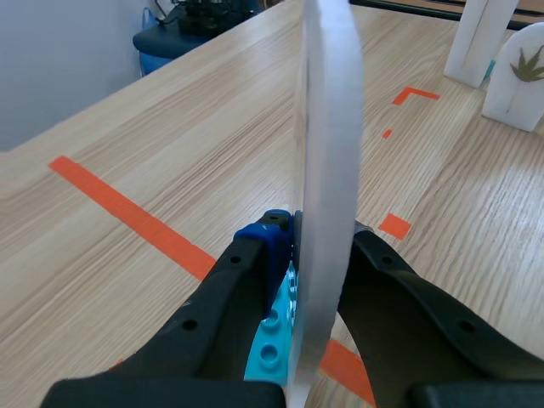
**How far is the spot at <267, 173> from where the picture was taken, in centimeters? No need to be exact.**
About 31 centimeters.

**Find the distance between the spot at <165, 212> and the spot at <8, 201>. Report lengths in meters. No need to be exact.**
About 0.16 meters.

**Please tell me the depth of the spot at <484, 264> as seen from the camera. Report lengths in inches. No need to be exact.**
About 9 inches.

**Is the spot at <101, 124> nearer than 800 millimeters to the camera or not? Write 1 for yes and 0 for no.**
1

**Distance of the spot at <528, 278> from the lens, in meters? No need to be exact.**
About 0.23 meters.

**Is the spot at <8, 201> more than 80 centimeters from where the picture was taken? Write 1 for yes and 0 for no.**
0

